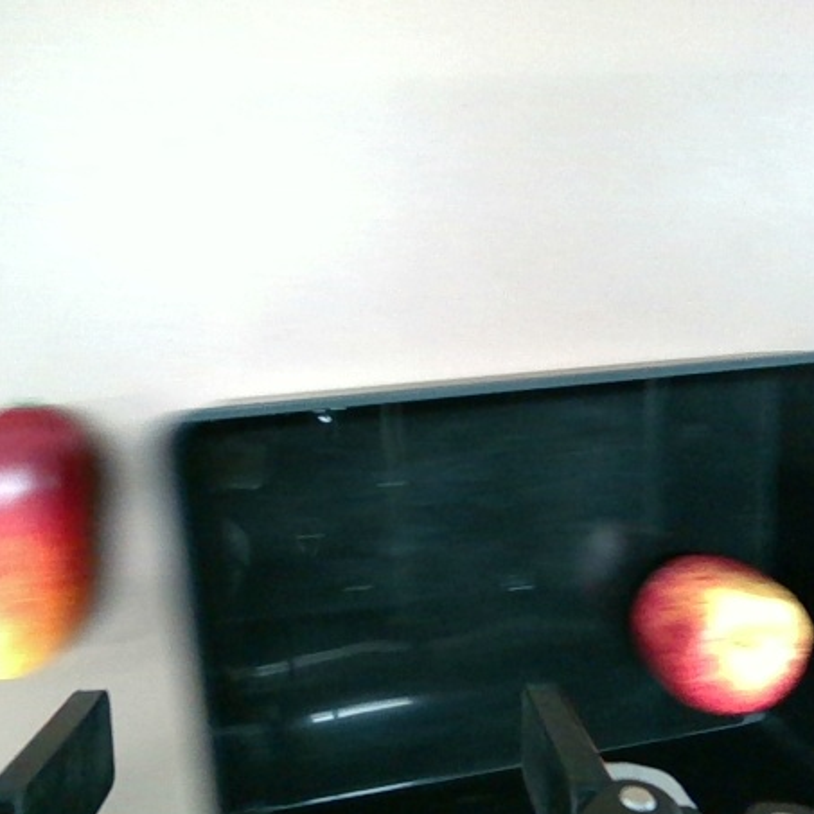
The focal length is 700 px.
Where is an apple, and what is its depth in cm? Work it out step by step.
Pixel: (725, 637)
Edges: (685, 703), (752, 568)
Size in the image = √((752 − 685)² + (703 − 568)²) = 151 px
True size ≈ 7.6 cm
Distance = focal length × true size / size in the image = 700 × 7.6 / 151 = 35.2 cm
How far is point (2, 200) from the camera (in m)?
0.298
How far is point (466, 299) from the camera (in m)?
0.337
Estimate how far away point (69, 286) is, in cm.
30.8
